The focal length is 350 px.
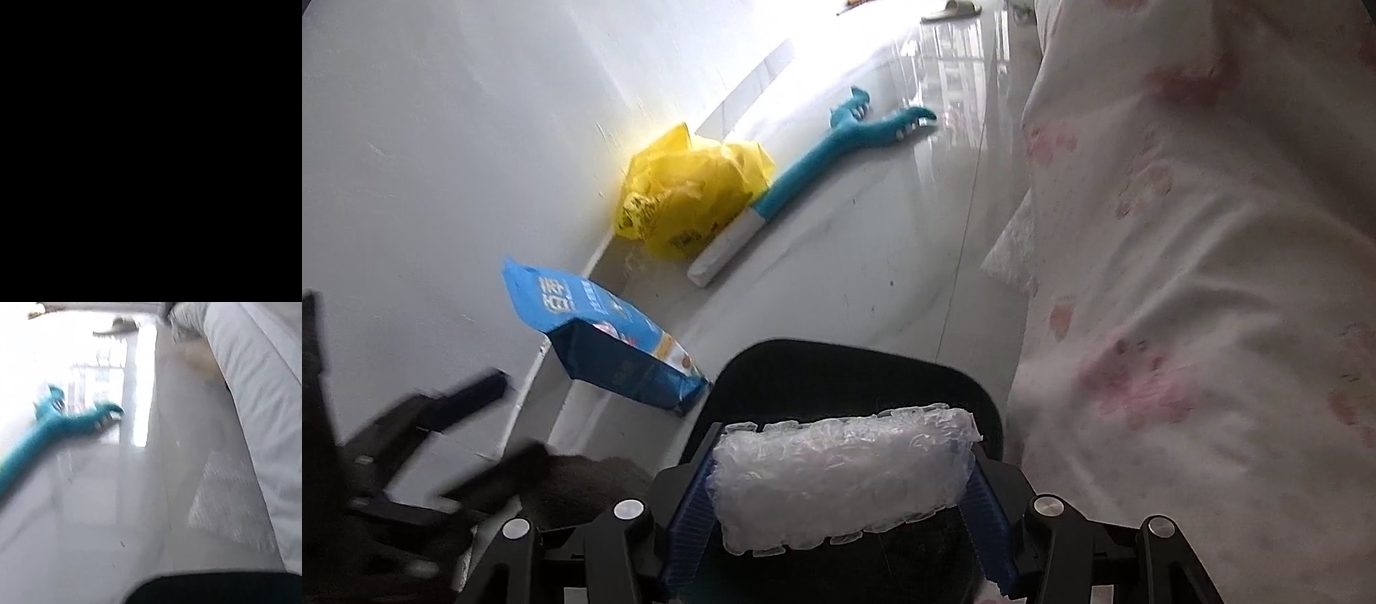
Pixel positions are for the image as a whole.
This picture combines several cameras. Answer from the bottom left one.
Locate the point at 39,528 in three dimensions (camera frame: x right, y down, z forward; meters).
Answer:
(-0.233, 0.146, 0.679)

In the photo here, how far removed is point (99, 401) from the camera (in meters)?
1.086

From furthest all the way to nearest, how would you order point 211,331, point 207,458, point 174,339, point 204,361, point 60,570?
point 174,339, point 204,361, point 211,331, point 207,458, point 60,570

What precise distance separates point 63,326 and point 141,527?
1.312 meters

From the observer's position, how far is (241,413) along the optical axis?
70.2 cm

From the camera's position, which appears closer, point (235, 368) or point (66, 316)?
point (235, 368)

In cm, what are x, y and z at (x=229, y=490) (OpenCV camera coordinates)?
(18.9, 8.7, 81.9)

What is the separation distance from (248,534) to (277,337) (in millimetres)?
419

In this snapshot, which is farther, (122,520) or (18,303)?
(18,303)

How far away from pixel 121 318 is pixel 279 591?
1617 millimetres

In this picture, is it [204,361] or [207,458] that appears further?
[204,361]

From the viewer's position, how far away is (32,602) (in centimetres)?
54.7

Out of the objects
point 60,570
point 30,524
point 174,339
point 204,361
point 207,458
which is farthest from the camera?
point 174,339

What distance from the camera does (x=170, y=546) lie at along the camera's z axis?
26.62 inches

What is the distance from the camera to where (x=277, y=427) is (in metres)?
0.538

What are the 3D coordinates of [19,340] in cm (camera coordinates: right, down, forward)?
(-60.9, -55.5, 149.5)

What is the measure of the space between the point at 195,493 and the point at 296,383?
1.237ft

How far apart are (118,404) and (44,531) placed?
1.727ft

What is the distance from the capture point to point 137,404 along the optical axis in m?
1.100

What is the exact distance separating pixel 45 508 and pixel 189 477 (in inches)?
13.85

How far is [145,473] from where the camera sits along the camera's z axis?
0.842 meters

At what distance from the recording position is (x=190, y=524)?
2.385 ft

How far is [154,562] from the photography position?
0.642m
